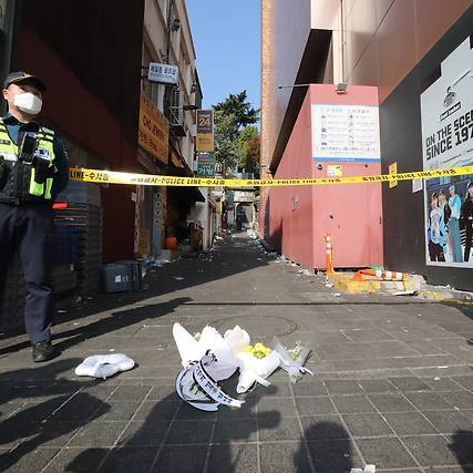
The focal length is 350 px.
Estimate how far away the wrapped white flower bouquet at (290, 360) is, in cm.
260.4
